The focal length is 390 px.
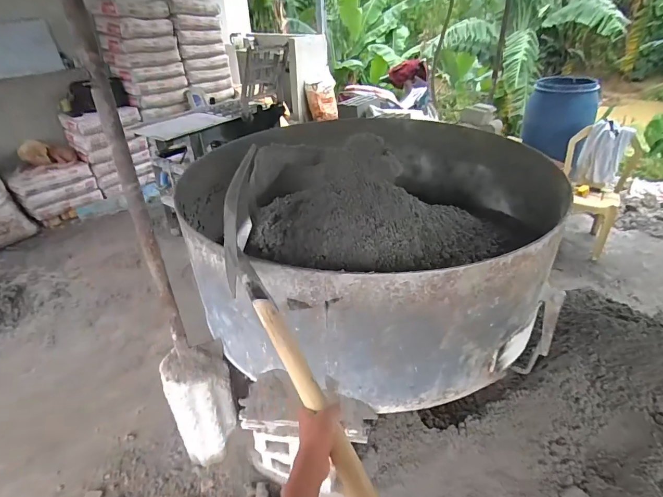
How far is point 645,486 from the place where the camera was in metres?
1.08

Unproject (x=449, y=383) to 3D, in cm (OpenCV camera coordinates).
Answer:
(34.1, 39.2, 112.2)

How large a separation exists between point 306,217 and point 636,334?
1.28 m

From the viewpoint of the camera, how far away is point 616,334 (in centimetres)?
143.9

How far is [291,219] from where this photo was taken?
1.08 meters

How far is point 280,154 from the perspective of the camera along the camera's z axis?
145.6 cm

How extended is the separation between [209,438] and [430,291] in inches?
38.61

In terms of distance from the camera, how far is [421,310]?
92.7 cm

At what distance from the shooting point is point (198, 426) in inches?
51.76

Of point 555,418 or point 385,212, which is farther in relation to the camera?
point 555,418

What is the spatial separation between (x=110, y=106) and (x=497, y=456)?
1.46 meters

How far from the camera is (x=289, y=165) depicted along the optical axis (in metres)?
1.48

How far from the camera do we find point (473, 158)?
5.983ft

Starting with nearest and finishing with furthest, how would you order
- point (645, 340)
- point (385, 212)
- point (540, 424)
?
point (385, 212) → point (540, 424) → point (645, 340)

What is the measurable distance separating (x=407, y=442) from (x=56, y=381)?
5.501 feet

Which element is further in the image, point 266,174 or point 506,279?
point 266,174

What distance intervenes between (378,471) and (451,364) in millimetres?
562

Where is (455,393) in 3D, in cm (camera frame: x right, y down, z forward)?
(36.9, 43.2, 115.3)

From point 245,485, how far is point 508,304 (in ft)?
3.75

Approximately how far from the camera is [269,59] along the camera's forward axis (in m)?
2.65

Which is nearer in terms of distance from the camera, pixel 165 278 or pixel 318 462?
pixel 318 462

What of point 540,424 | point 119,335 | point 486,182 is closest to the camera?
point 540,424

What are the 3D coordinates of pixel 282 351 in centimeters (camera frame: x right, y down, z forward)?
(-8.1, 17.3, 64.9)
